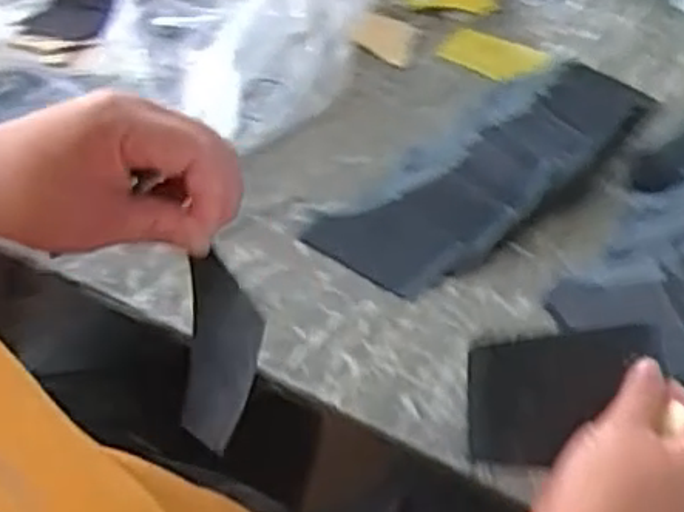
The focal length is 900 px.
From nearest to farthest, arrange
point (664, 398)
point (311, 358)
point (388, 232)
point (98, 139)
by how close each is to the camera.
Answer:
1. point (98, 139)
2. point (664, 398)
3. point (311, 358)
4. point (388, 232)

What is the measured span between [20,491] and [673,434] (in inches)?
11.12

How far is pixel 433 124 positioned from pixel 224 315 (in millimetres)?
379

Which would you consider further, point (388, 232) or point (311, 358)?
point (388, 232)

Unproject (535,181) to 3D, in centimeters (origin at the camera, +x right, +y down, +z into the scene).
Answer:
(14.4, -5.6, 66.2)

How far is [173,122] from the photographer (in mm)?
407

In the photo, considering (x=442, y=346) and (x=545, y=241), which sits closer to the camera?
(x=442, y=346)

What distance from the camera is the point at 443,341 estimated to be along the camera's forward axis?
57.9 cm

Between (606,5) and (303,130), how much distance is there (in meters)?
0.41

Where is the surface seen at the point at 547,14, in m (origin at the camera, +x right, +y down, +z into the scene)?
(0.214, -0.253, 0.911)

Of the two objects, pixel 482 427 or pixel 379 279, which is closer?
pixel 482 427

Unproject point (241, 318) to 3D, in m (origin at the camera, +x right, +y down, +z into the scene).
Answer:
(-0.042, 0.026, 0.402)

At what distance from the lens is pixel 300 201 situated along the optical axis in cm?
67.1

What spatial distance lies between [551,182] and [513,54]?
0.23 meters

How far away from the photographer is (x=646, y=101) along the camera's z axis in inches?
30.82

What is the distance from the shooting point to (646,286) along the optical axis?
0.58 metres

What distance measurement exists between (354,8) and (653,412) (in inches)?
20.33

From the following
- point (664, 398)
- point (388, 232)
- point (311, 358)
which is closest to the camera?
point (664, 398)

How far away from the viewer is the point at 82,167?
0.40 meters

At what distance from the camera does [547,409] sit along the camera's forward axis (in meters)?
0.44

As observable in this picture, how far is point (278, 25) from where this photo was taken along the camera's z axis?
28.24 inches

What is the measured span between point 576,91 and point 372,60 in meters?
0.20

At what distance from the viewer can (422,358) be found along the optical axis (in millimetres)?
567
